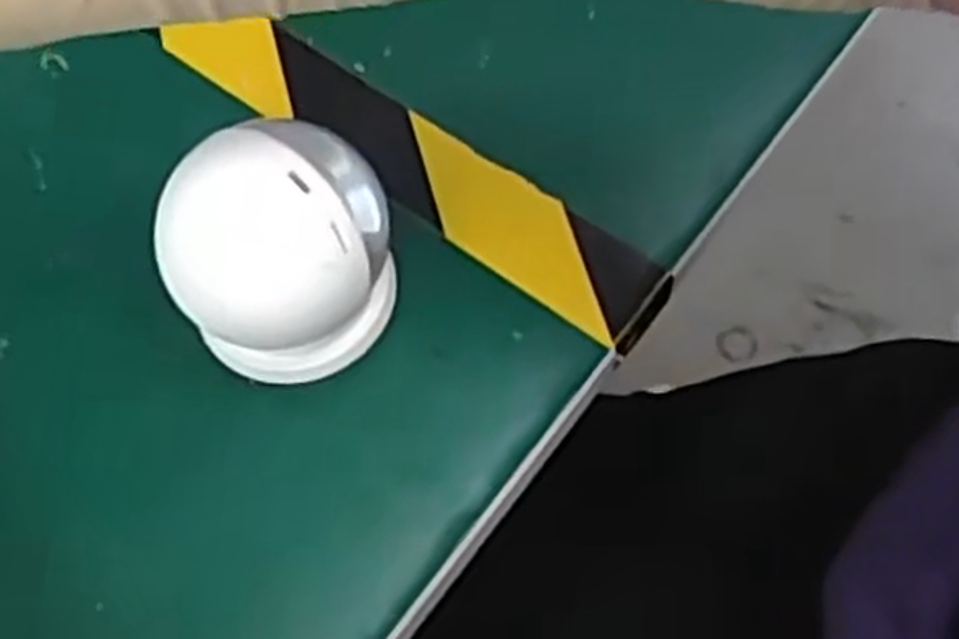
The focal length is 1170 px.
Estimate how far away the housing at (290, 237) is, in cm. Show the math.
Edges: (277, 119), (277, 386)
Physical size ≈ 9.1 cm
Size in the image = 386 − 119 = 267 px
Distance = focal length × physical size / size in the image = 1170 × 9.1 / 267 = 39.9 cm
